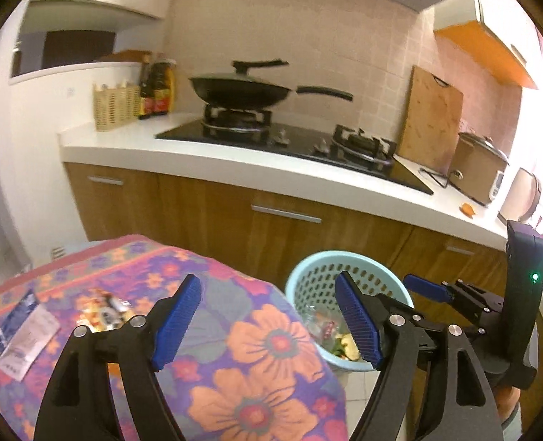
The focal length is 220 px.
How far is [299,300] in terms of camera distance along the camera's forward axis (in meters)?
0.48

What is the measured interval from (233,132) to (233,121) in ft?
0.23

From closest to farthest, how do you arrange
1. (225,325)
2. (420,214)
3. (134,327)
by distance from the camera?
(134,327), (225,325), (420,214)

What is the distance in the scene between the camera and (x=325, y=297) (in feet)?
1.73

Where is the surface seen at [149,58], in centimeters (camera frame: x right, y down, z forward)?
(-46.8, -63.1, 57.9)

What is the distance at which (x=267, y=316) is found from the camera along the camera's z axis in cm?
25.7

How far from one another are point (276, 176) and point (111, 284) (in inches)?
12.96

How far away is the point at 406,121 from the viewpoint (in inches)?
29.04

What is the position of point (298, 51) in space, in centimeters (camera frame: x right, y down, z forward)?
(11.2, -69.1, 69.9)

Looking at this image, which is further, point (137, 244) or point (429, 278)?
point (429, 278)

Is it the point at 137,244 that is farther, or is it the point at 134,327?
the point at 137,244

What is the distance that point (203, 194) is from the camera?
45.2cm

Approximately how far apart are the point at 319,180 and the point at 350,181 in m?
0.06

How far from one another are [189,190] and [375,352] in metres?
0.46

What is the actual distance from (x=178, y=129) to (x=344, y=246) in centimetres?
52.6

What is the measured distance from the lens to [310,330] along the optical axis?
1.564 ft

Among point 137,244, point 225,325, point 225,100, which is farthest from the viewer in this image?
point 225,100

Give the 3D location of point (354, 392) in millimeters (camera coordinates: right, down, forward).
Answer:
(282, 585, 537)

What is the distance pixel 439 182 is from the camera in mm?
566

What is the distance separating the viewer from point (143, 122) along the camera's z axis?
0.63 m

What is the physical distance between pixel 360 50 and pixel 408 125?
14.90 inches

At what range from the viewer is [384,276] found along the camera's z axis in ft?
1.43
